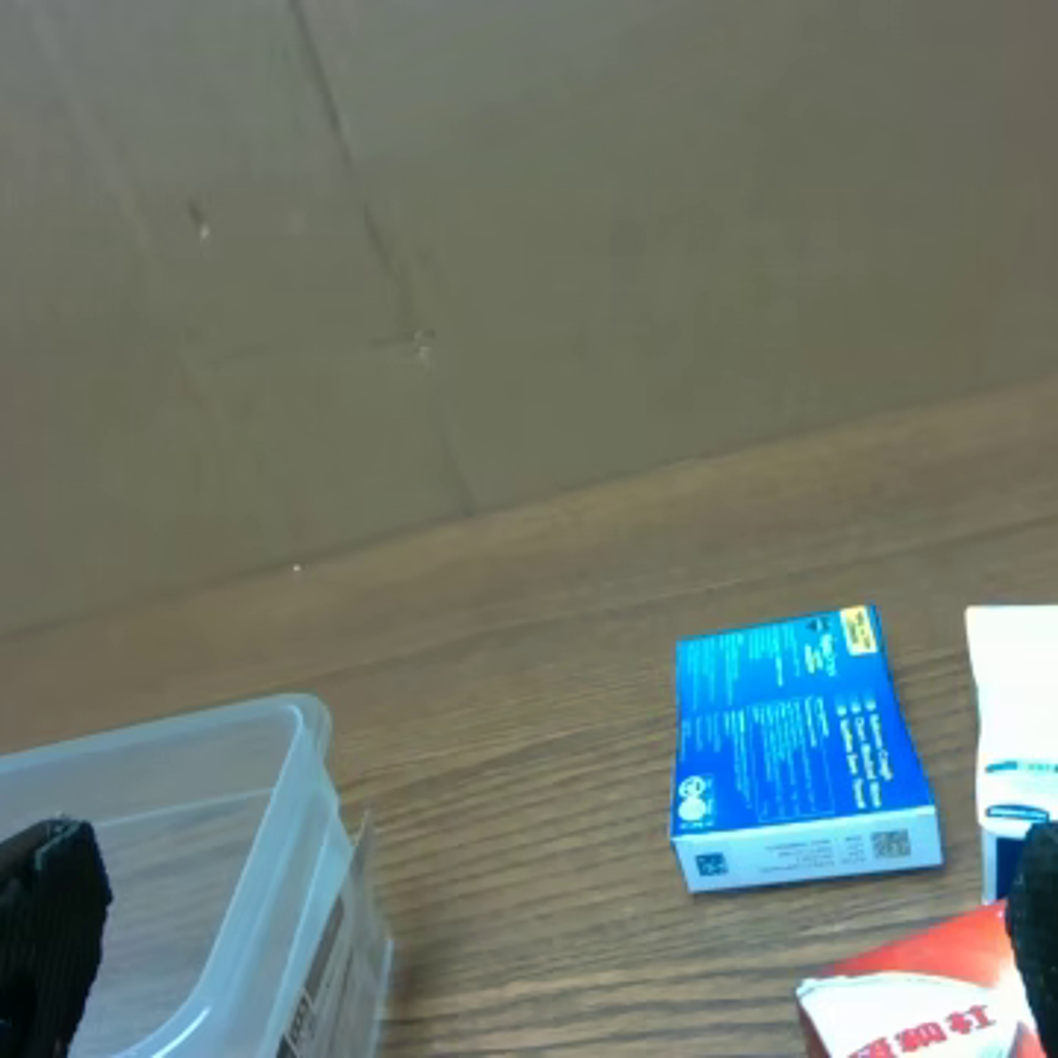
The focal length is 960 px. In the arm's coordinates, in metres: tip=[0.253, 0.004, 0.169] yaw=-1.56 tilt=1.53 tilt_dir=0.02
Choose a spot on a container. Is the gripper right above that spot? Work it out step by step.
Container: at (204, 792)
Spot straight below the gripper: below the image
Gap right in the image ≈ -0.152 m
Gap up in the image ≈ 0.175 m
Image right, in the arm's axes = (cos(yaw), sin(yaw)) = (cos(-1.56), sin(-1.56)) = (0.011, -1.000)
Image up, in the arm's axes = (-sin(yaw), cos(yaw)) = (1.000, 0.011)
Move = gap right · image right + gap up · image up = -0.152 · (0.011, -1.000) + 0.175 · (1.000, 0.011) = (0.173, 0.154) m
Goal = tip + move = (0.253, 0.004) + (0.173, 0.154) = (0.426, 0.158) m
Length of the move = √(0.173² + 0.154²) = 0.232 m
Lined up (within 0.02 m)? 0.232 ≥ 0.02, so no
